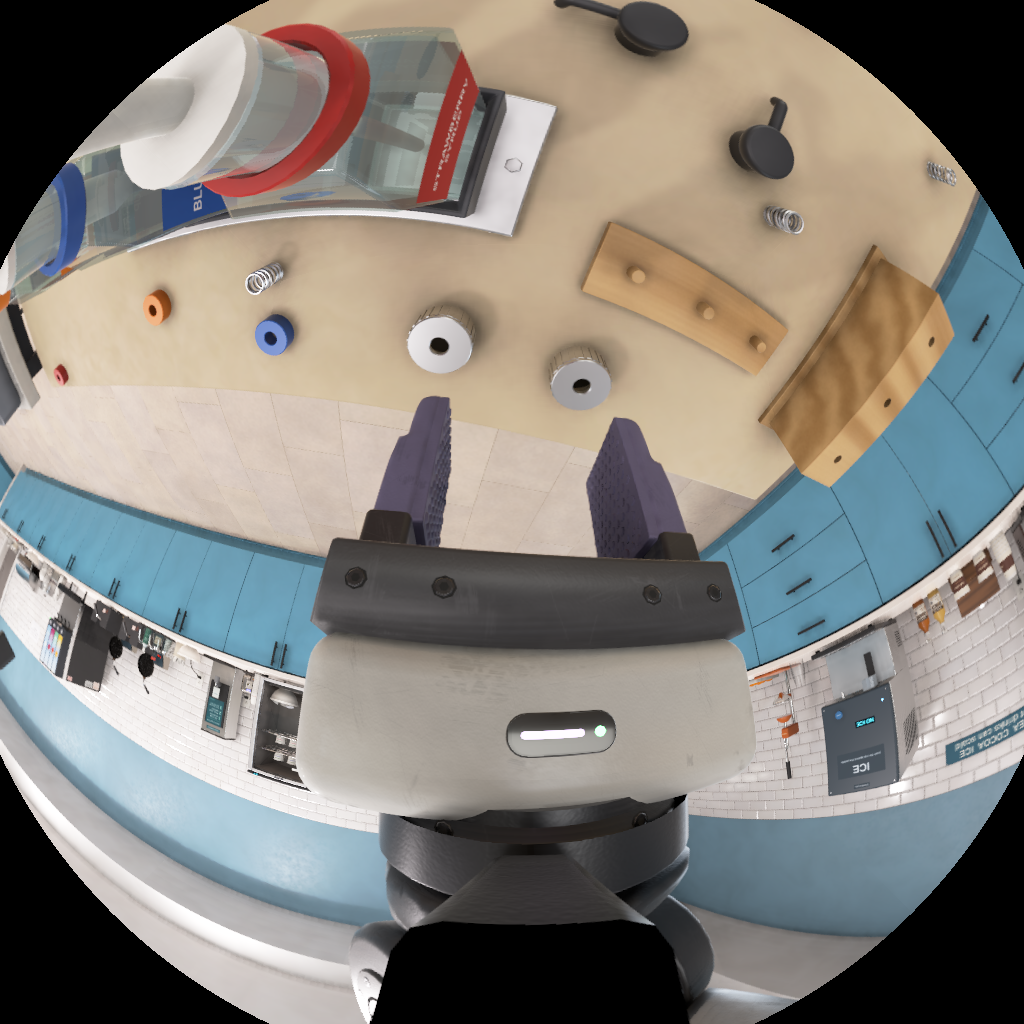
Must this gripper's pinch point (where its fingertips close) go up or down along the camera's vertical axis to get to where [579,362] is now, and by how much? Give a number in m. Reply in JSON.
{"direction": "up", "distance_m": 0.071}

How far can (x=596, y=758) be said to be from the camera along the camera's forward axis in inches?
1.81

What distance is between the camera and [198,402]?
1002 millimetres

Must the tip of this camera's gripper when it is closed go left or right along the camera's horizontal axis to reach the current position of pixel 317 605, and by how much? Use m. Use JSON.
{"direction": "left", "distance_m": 0.043}

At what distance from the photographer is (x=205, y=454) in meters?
1.254

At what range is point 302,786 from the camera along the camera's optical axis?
4.178ft

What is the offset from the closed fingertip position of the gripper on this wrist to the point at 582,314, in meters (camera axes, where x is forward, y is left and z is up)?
(0.069, -0.041, 0.105)

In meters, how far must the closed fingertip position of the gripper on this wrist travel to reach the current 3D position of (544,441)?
1.174

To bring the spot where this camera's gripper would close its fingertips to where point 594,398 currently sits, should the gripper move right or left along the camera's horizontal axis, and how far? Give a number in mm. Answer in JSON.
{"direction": "right", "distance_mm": 53}

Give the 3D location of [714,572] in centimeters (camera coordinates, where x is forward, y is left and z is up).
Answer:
(7.3, -4.9, -1.5)

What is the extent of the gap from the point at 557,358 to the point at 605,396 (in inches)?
1.69

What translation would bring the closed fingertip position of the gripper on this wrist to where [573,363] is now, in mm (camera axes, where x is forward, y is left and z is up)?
(77, -34, 70)

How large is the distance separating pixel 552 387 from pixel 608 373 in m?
0.040

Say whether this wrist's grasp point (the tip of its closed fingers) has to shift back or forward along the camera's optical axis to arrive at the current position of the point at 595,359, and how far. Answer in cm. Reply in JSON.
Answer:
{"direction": "forward", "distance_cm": 7.8}

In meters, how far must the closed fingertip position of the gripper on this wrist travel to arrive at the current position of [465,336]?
0.108

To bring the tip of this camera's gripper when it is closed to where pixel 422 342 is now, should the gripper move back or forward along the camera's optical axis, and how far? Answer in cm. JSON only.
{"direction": "forward", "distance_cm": 6.4}

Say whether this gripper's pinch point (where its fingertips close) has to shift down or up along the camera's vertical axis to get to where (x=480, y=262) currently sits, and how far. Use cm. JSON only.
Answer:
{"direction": "up", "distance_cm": 12.6}

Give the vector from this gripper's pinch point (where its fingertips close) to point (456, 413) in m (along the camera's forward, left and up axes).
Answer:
(0.139, 0.051, 0.054)

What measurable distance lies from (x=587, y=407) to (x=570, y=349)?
0.143ft

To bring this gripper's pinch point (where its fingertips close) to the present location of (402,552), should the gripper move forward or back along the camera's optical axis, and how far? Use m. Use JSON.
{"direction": "back", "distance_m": 0.063}
